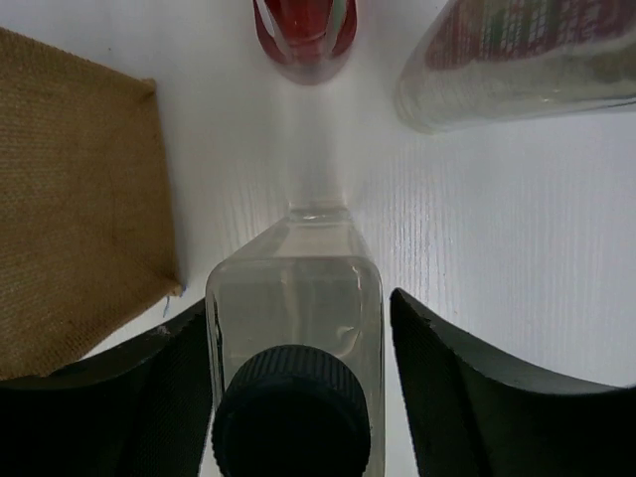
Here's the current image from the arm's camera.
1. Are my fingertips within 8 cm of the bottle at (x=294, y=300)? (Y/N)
Y
